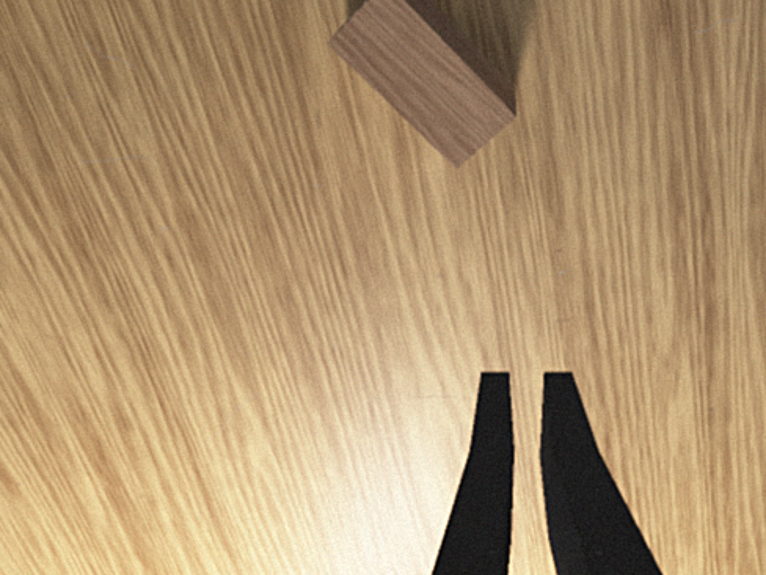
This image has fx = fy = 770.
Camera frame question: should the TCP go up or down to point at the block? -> Up, in the image.
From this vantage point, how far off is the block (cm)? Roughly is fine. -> 29 cm or so.
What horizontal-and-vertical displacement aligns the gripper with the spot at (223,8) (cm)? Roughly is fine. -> That's 12 cm to the left and 4 cm up.
